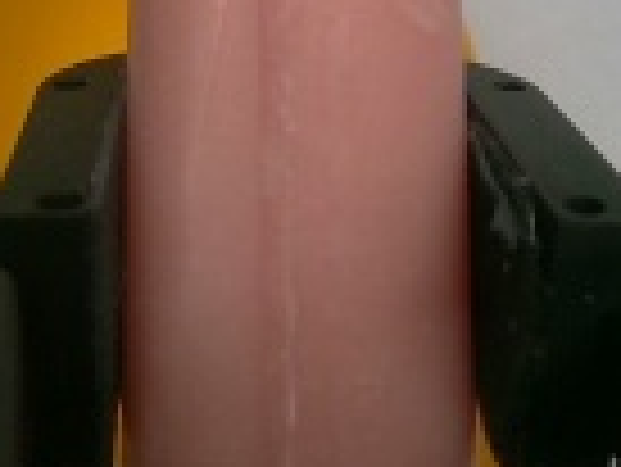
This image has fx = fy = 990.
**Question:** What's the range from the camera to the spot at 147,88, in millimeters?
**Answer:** Approximately 78 millimeters.

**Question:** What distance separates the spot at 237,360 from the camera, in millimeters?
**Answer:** It's 71 millimeters away.

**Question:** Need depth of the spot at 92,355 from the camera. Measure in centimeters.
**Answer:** Around 7.5 centimeters.

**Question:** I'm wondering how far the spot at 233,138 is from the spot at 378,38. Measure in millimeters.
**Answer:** 13 millimeters or so.

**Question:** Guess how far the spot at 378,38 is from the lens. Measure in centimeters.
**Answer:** The spot at 378,38 sits about 7.5 centimeters away.

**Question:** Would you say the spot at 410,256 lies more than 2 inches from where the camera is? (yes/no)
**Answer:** yes

